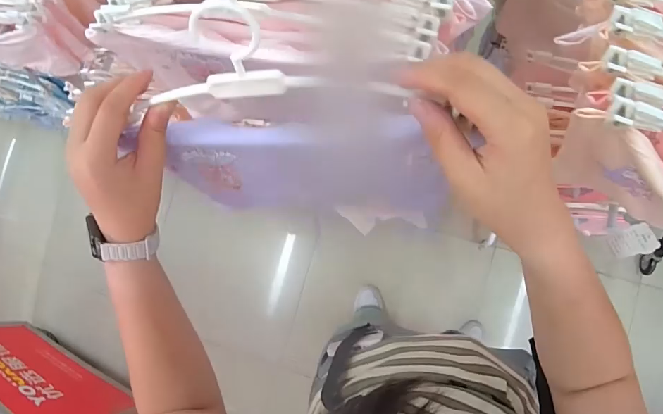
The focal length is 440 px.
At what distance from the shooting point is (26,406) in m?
0.952

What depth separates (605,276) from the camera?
50.25 inches

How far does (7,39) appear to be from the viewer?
38.0 cm

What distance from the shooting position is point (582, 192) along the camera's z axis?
549 millimetres

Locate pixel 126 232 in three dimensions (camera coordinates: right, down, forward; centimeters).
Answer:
(-14.7, 1.9, 28.8)

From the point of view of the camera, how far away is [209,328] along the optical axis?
1.586 m

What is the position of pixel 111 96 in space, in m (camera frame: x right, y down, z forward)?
(-0.141, -0.070, 0.246)

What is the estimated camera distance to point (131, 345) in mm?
329

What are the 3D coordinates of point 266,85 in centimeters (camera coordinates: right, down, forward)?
(-3.7, -6.9, 24.0)

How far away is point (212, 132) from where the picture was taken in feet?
0.995

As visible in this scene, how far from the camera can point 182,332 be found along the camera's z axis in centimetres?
36.3

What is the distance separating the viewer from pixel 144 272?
31.7 centimetres
